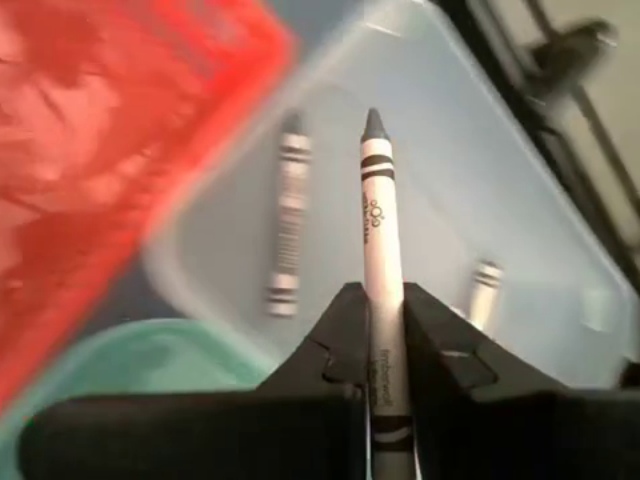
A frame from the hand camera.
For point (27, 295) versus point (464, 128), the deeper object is point (464, 128).
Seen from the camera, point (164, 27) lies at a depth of 15 cm.
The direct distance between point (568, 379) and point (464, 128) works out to 13 cm.
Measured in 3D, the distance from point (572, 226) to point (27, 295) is 21 cm.
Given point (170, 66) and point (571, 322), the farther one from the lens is point (571, 322).
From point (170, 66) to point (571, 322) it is 22 cm.
